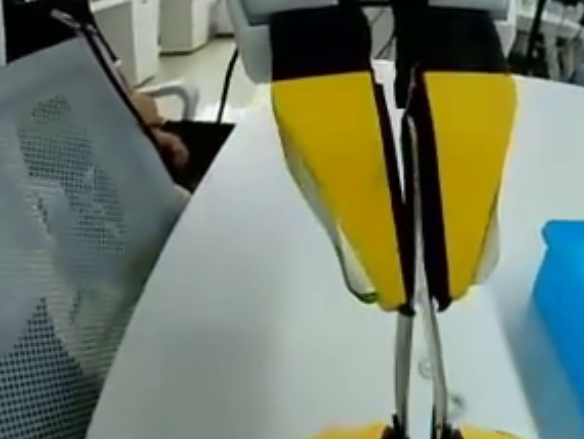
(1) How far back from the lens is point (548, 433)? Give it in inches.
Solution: 6.4
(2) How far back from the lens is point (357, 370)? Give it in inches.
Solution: 8.3
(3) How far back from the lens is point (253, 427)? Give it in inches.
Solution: 7.4
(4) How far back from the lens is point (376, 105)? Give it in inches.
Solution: 3.3
